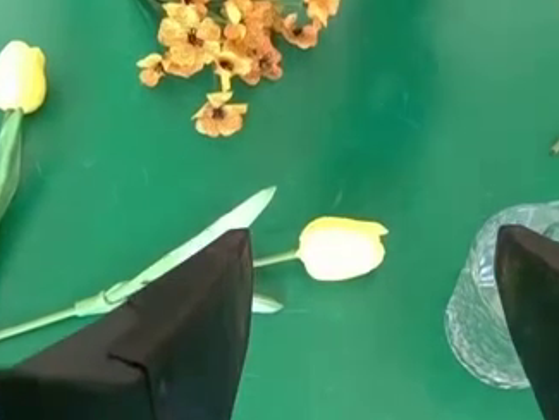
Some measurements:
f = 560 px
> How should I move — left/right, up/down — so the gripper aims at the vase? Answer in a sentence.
The in-plane displacement between the gripper axis and the vase amounts to 7.2 centimeters right and 12.2 centimeters down.
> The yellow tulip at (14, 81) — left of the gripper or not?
Yes.
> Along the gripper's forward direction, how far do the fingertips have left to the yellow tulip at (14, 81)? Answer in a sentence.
Along the tool axis, the yellow tulip at (14, 81) sits beyond the tool tip by 24.5 centimeters.
